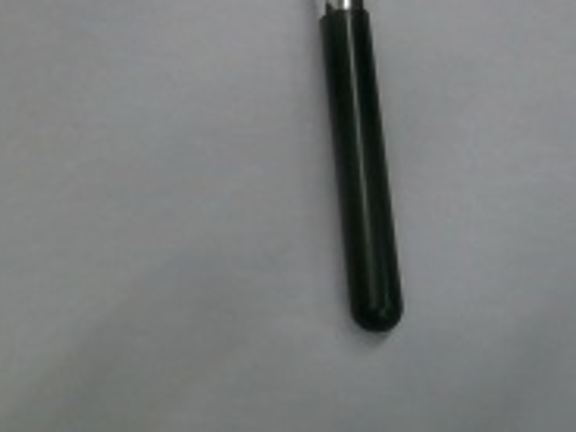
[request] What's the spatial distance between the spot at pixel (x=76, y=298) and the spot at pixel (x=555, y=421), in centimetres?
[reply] That's roughly 11.4 centimetres.
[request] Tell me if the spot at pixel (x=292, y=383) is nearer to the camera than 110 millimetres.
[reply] No.
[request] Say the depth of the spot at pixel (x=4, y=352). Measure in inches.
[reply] 5.9 inches, roughly.
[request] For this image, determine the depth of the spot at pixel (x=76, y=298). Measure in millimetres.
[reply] Around 154 millimetres.
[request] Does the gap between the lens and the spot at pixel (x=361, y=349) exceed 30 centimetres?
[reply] No.
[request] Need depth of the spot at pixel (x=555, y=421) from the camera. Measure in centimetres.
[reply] I'd say 15.8 centimetres.
